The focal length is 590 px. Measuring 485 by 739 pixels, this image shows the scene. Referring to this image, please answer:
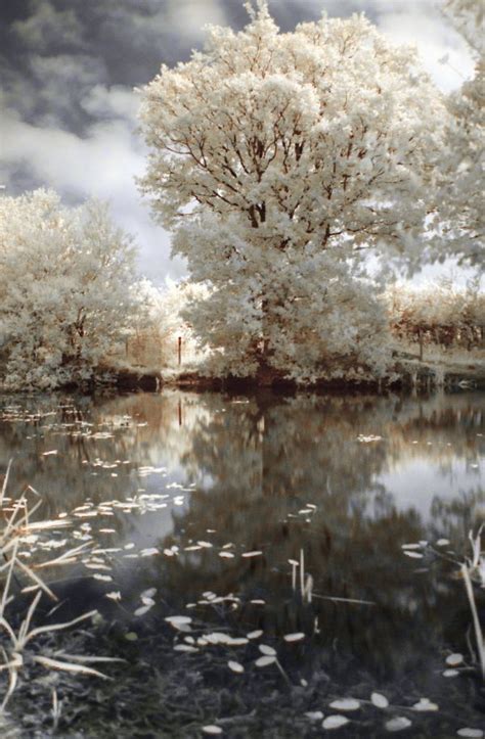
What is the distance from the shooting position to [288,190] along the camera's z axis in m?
22.5

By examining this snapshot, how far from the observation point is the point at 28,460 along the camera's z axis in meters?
9.52

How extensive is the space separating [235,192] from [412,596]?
2066 cm

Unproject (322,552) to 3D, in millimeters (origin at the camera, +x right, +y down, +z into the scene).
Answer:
(728, 1661, 5340)

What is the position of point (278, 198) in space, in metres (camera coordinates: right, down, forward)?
(1.35, -6.35, 21.88)

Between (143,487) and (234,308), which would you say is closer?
(143,487)

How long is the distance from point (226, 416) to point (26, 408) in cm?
684

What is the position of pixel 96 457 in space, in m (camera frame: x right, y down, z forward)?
(-2.42, 1.46, 9.78)

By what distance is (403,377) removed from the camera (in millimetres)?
24188

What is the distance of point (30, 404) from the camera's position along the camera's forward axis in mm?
19484

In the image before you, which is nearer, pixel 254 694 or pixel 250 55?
pixel 254 694

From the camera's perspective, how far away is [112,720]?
2.99 metres

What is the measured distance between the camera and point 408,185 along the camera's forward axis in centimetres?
1006

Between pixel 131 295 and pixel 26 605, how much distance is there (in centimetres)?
2202

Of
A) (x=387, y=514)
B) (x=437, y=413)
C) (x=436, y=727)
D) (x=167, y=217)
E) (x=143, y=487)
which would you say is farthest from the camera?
(x=167, y=217)

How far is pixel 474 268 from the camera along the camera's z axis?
30.2 ft

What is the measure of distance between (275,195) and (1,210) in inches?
619

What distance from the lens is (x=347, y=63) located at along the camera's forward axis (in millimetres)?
21906

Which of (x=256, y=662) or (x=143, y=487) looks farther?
(x=143, y=487)

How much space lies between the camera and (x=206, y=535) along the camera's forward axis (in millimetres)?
5836

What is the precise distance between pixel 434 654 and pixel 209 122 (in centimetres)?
2115

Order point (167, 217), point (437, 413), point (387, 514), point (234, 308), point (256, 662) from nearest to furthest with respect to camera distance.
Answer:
point (256, 662), point (387, 514), point (437, 413), point (234, 308), point (167, 217)

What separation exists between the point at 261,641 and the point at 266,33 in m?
22.9
